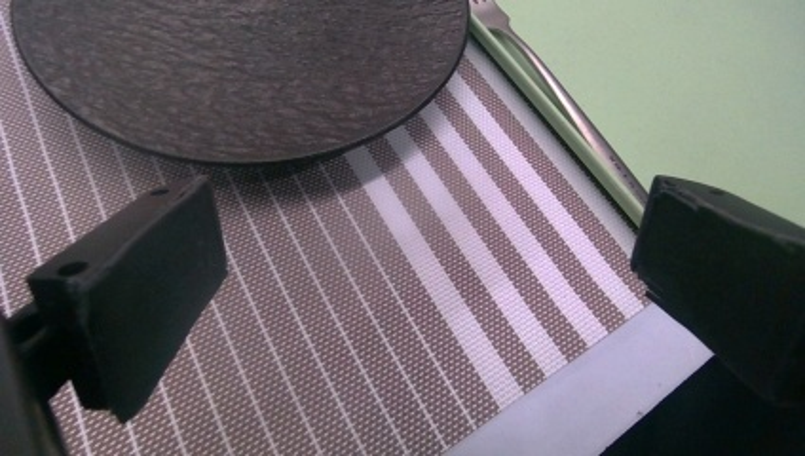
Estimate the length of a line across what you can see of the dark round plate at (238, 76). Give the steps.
Actual size ≈ 16.9 cm
Edge pixels: (38, 81), (447, 81)
Apparent size = 447 − 38 = 409 px
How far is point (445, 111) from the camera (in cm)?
21.1
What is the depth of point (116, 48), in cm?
18.8
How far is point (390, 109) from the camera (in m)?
0.182
